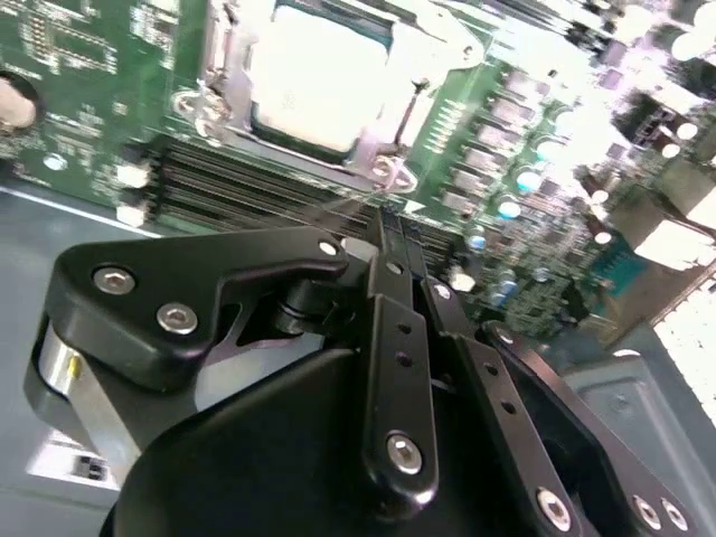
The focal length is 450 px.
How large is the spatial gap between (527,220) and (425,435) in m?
0.156

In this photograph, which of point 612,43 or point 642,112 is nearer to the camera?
point 612,43

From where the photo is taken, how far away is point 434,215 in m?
0.200

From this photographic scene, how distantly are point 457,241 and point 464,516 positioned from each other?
0.148 metres

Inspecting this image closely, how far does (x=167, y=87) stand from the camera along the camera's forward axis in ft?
0.561

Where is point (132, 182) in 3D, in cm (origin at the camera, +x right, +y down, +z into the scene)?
(-9.0, -3.4, 17.8)

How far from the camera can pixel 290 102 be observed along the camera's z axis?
164 millimetres

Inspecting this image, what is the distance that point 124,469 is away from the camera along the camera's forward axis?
0.063 m

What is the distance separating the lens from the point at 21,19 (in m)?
0.159

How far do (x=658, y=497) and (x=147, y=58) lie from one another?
19.9 centimetres

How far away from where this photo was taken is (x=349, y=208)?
7.84 inches

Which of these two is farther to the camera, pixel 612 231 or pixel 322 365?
pixel 612 231

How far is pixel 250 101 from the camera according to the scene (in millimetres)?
165

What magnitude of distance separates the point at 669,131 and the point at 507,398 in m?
0.140

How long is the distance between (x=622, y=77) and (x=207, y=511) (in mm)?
185

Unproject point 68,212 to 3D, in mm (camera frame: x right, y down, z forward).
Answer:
(-131, -25, 200)

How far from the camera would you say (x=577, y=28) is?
147mm

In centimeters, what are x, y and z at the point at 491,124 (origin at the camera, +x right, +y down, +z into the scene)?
(5.1, -5.4, 16.8)

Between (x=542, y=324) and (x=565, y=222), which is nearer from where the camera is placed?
(x=565, y=222)

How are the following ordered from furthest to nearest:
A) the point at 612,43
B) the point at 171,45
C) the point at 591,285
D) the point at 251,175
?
1. the point at 591,285
2. the point at 251,175
3. the point at 171,45
4. the point at 612,43

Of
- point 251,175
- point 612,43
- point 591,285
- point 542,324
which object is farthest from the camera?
point 542,324

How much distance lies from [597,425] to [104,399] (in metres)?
0.095

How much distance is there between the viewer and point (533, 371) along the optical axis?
0.106 meters
